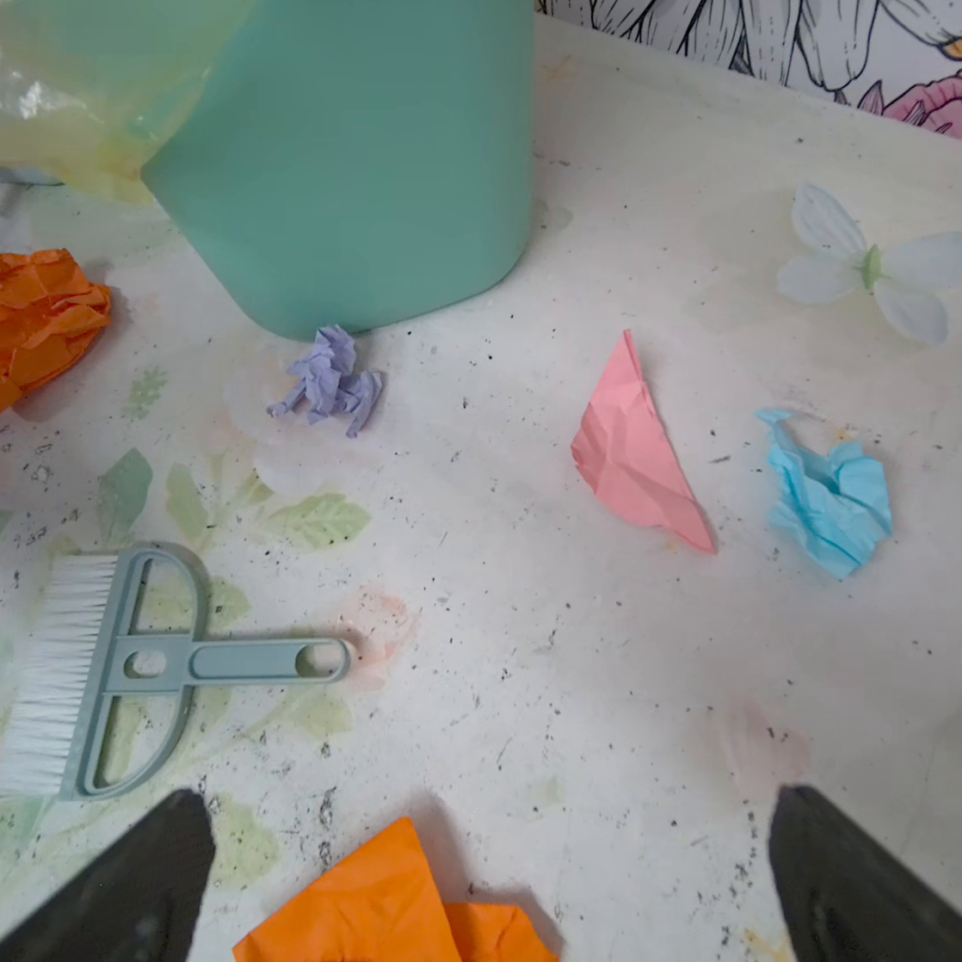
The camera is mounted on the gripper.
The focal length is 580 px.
### To tow the lilac scrap at (336, 390) toward the nearer side edge of the picture, do you pull it left?
Yes.

### Suppose a robot drags the lilac scrap at (336, 390) a little to the right. Relative to the image, is that toward the centre or away from the centre?
Toward the centre.

